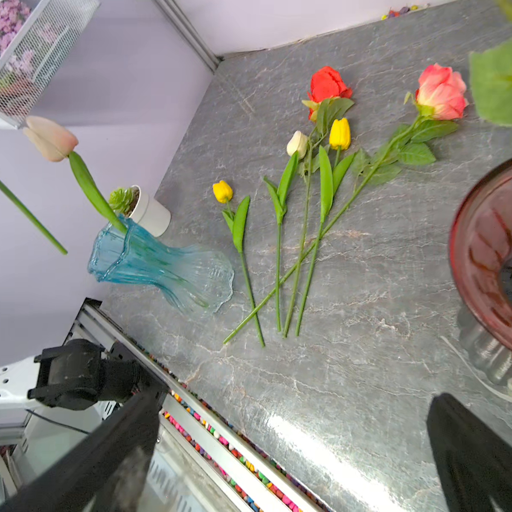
| the yellow tulip at x=340, y=130 offset above or below gripper aim (wrist camera) (millimeters; use signs: + is up) | +41 |
| lateral move to align with the yellow tulip at x=340, y=130 (millimeters; count left as positive) | -76 |
| fingertip plane to the yellow tulip at x=340, y=130 (millimeters) | 422 |
